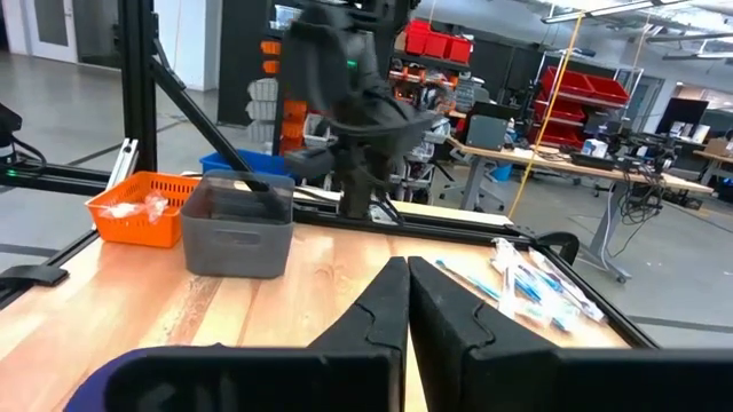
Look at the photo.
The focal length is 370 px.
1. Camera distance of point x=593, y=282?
Approximately 8.1 ft.
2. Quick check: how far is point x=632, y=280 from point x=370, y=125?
Best guess: 9.7 ft.
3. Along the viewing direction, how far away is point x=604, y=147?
I'd estimate 8.0 ft.
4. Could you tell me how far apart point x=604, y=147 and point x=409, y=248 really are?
Around 7.8 ft, point to point.
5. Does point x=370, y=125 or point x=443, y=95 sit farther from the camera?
Probably point x=443, y=95.
